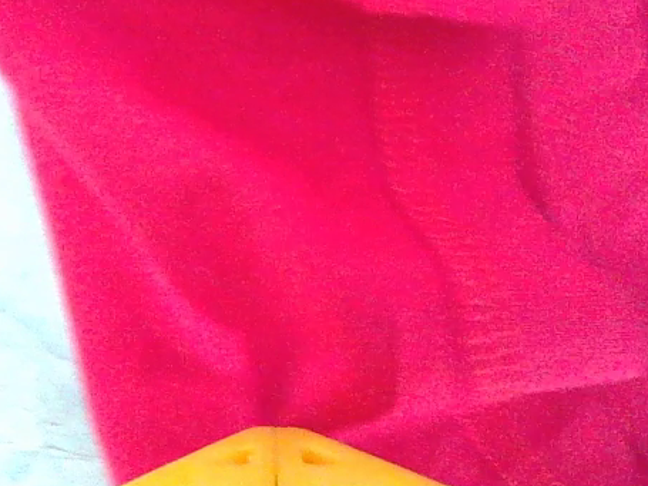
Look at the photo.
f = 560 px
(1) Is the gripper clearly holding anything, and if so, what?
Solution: Nothing clearly visible in its grip
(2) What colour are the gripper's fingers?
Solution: Yellow-orange
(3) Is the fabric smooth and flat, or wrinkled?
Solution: Wrinkled, with soft folds
(4) Estimate the distance between the camera and the red cloth at (395, 188).
Solution: 106 mm
(5) Estimate how far from the lens the spot at (165, 47) is.
Solution: 102 mm
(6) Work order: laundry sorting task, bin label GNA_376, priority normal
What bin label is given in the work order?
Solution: The bin label in the work order is GNA_376.
(7) I'd like to know the distance between the spot at (305, 137) and the spot at (346, 465).
Solution: 58 mm
